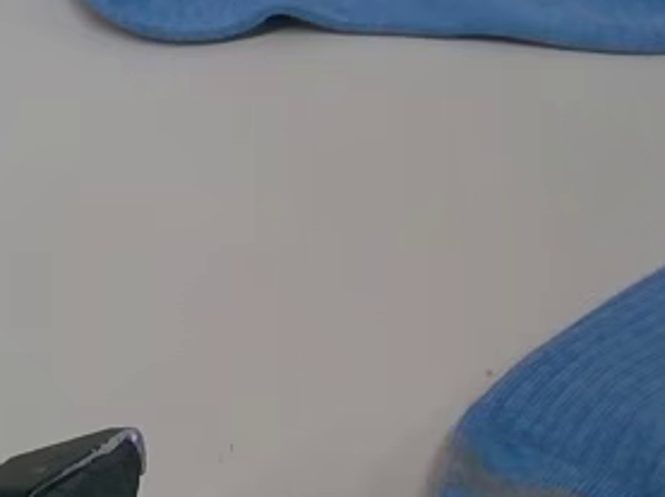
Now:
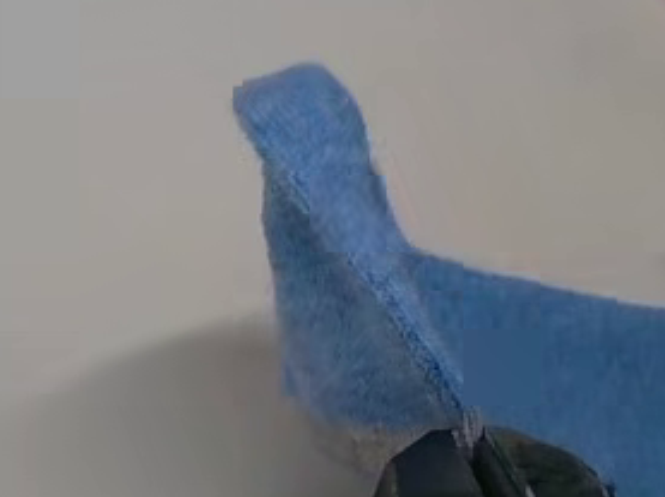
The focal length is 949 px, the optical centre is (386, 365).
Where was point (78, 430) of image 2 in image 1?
[286, 278]
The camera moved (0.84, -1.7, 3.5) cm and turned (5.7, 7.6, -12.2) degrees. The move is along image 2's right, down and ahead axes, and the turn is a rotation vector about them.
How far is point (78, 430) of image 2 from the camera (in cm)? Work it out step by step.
Same point in image 1: (286, 278)
Lens distortion: small
With the camera's turn undone = (286, 278) rotated by (-5.7, -7.6, 12.2) degrees = (169, 338)
Disparity in y = 338 - 430 = -92 px
Pixels from centre = 338 - 365 = -27 px
Depth = (focal length * move down - pixels from centre * move ahead) / disparity = (949 * (-1.7) - (-27) * 3.5) / (-92) = (-1613.3 - (-94.5)) / (-92) = -1518.8 / (-92) = 16.5 cm
